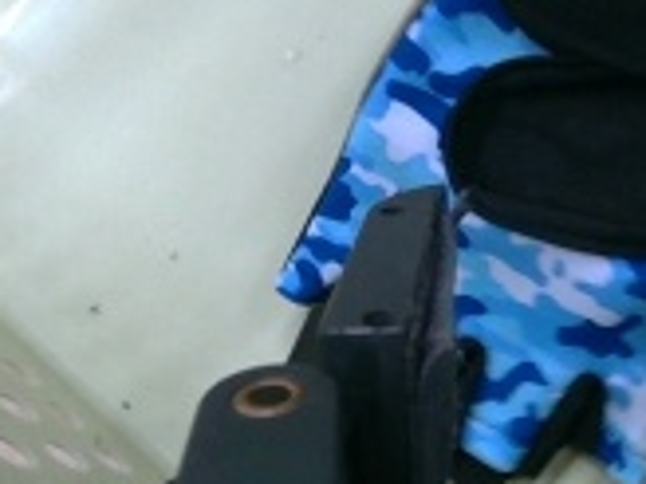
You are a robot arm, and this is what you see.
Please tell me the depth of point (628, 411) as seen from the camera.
6 in
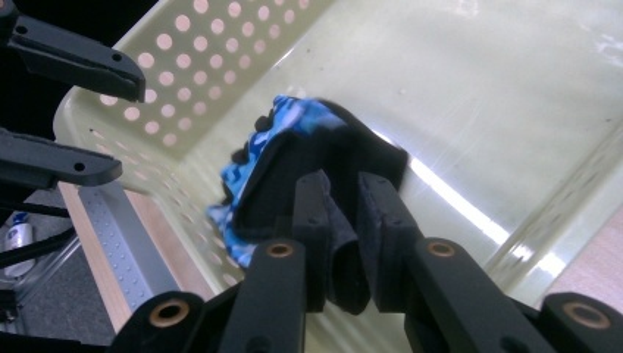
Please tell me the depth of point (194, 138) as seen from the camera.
9 in
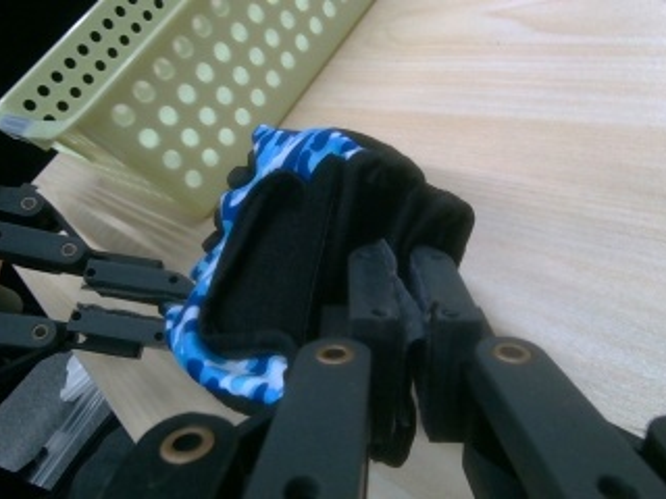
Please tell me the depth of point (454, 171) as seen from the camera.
7 in
